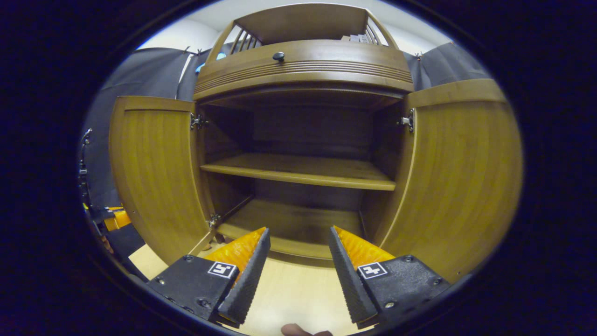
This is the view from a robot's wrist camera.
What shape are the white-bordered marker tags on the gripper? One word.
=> Square
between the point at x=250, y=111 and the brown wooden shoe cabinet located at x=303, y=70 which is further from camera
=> The point at x=250, y=111.
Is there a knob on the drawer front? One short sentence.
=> Yes, there's a small dark knob on it.
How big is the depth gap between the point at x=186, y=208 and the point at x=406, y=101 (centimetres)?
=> 12.3 centimeters.
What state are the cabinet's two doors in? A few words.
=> Both wide open
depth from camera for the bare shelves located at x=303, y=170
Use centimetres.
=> 37.9 centimeters.
